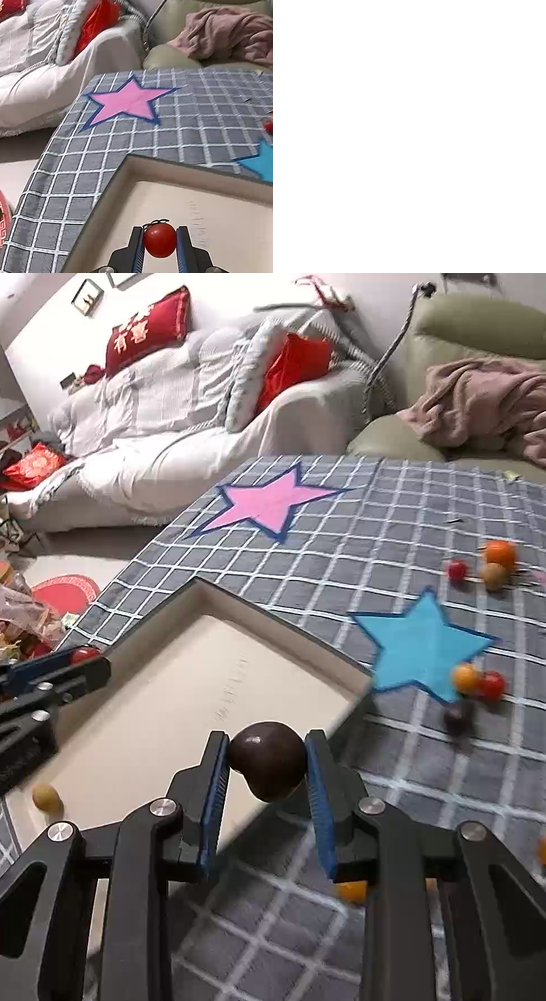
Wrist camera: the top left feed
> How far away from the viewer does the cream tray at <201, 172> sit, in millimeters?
Approximately 232 mm.
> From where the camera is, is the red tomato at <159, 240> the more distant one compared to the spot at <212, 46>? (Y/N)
N
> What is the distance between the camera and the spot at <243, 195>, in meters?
Estimated at 0.218 m.
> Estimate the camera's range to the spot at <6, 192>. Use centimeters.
I'd estimate 106.5 cm.
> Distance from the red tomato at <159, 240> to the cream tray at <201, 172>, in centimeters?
It comes to 14.6 cm.
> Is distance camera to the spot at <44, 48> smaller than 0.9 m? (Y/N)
N
